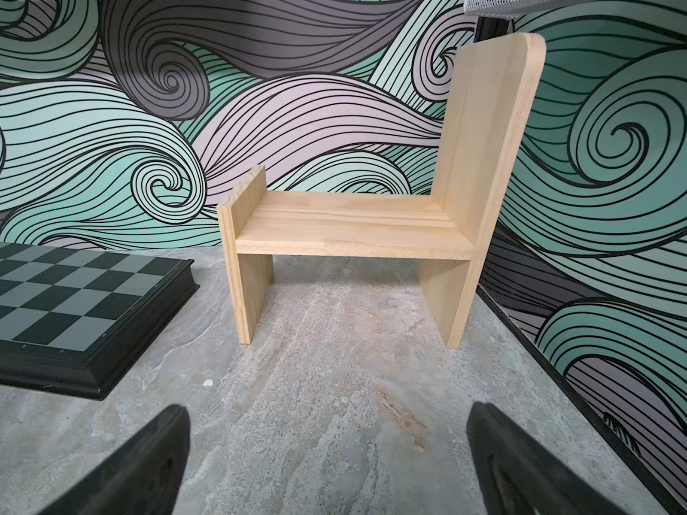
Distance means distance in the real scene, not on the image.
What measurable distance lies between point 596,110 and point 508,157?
16.8 cm

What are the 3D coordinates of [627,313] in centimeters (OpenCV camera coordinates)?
(26.9, 4.9, 29.4)

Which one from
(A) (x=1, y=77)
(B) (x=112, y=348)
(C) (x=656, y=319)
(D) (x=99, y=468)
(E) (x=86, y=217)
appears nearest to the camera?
(D) (x=99, y=468)

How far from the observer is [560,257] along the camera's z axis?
14.03 inches

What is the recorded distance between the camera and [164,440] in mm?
82

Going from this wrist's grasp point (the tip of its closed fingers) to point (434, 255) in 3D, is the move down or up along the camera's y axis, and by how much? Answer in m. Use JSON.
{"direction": "up", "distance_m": 0.052}

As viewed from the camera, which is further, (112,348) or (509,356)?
(509,356)

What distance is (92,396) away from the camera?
23.5 centimetres

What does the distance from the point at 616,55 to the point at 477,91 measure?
14.5 cm

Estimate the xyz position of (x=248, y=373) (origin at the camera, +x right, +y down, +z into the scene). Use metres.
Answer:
(-0.089, 0.101, 0.267)

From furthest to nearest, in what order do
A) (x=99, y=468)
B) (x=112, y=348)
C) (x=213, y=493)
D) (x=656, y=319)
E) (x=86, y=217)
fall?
(x=86, y=217), (x=656, y=319), (x=112, y=348), (x=213, y=493), (x=99, y=468)

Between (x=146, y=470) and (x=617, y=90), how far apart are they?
0.421m

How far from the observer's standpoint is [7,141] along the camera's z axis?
0.370 m

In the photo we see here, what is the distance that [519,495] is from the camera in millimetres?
81

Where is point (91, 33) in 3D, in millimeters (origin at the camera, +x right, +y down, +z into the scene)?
(-321, -266, 342)

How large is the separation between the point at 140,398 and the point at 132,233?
0.326 m

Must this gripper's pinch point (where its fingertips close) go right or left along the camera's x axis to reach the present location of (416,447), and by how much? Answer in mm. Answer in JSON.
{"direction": "right", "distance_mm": 61}

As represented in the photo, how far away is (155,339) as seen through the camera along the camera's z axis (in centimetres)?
29.2

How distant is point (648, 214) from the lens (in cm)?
27.0

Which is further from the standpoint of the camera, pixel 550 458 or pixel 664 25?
pixel 664 25

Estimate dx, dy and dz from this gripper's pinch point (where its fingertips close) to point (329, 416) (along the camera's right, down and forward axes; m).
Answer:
(-0.007, 0.072, 0.145)

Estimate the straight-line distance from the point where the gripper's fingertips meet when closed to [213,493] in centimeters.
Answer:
15.8

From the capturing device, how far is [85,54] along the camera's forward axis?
35.0cm

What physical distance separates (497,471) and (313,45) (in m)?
0.468

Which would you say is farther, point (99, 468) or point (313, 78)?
point (313, 78)

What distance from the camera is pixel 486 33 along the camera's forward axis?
1.215 ft

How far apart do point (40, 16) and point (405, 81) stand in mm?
479
